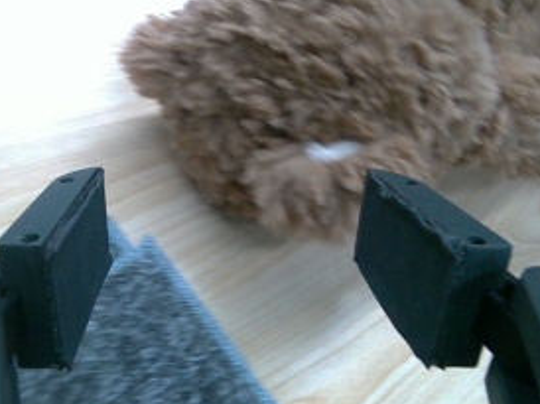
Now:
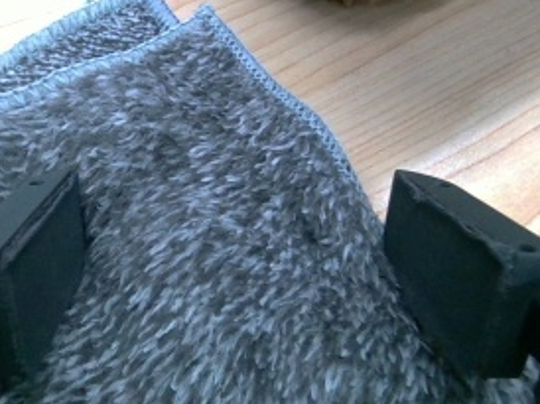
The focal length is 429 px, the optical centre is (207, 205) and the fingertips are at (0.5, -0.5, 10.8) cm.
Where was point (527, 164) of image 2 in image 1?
[365, 354]
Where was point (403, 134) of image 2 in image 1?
[284, 330]
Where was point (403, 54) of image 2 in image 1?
[287, 263]
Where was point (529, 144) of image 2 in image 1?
[367, 339]
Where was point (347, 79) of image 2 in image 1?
[248, 284]
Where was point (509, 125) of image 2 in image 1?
[356, 322]
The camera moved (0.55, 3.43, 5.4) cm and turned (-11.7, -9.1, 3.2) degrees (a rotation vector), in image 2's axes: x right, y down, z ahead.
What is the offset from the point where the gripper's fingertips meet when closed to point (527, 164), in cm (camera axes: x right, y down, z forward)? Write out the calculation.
Same point in image 1: (365, 354)
Lens distortion: small
Without the rotation = (365, 354) rotated by (11.7, 9.1, -3.2) degrees = (444, 257)
Parallax in y = 257 − 164 = 93 px
Pixels from centre = 257 − 205 = 52 px
Depth = (focal length × move down − pixels from centre × move ahead) ÷ parallax = (429 × 3.43 − 52 × 5.4) ÷ 93 = (1471.47 − 280.8) ÷ 93 = 1190.67 ÷ 93 = 12.8 cm
Right of the camera ≈ 9.7 cm
Down from the camera ≈ -1.2 cm
Offset = (right, down, depth) − fingertips = (9.7, -1.2, 12.8) − (0.5, -0.5, 10.8) = (9.2, -0.7, 2.0) cm
Between the fingers? no
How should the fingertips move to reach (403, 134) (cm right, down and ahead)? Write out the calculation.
Same point in image 1: (284, 330)
Lens distortion: small
Without the rotation = (284, 330) rotated by (11.7, 9.1, -3.2) degrees = (357, 236)
Parallax in y = 236 − 134 = 102 px
Pixels from centre = 236 − 205 = 31 px
Depth = (focal length × move down − pixels from centre × move ahead) ÷ parallax = (429 × 3.43 − 31 × 5.4) ÷ 102 = (1471.47 − 167.4) ÷ 102 = 1304.07 ÷ 102 = 12.8 cm
Right of the camera = (x − centre x) × depth ÷ focal length = (403 − 207) × 12.8 ÷ 429 = 5.8 cm
Down from the camera = (y − centre y) × depth ÷ focal length = (134 − 205) × 12.8 ÷ 429 = -2.1 cm
Offset = (right, down, depth) − fingertips = (5.8, -2.1, 12.8) − (0.5, -0.5, 10.8) = (5.3, -1.6, 2.0) cm
Between the fingers? no
